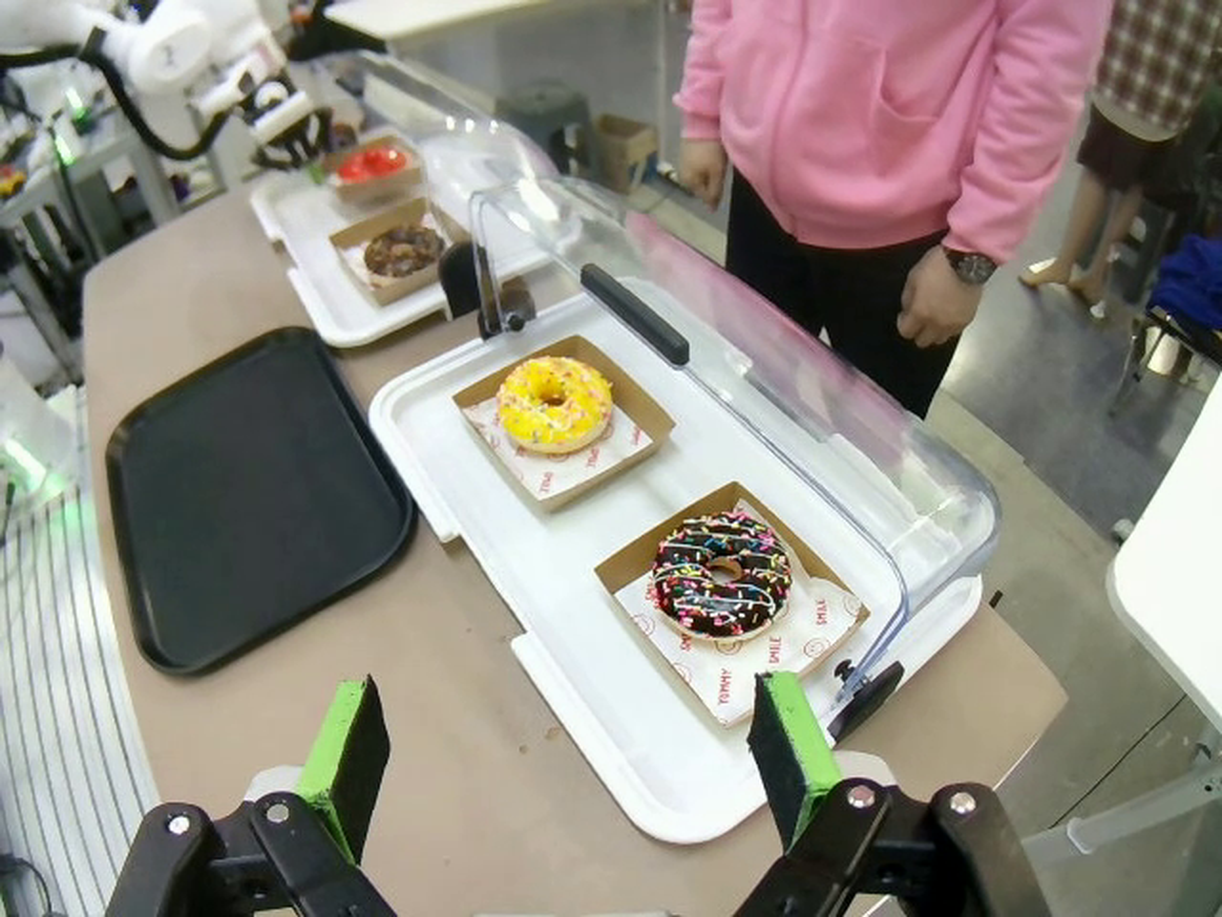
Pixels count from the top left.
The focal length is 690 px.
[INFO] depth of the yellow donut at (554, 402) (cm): 55.5
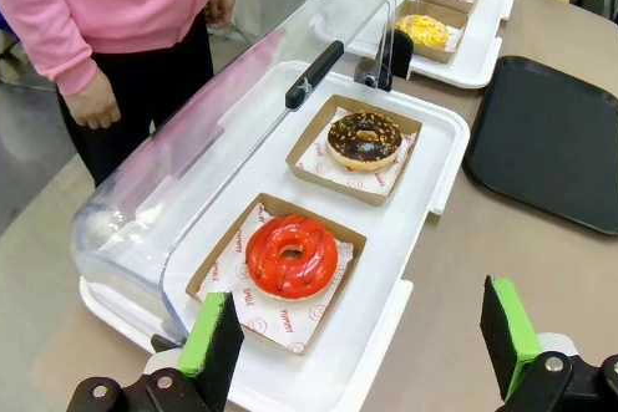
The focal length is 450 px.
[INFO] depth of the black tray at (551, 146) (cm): 61.6
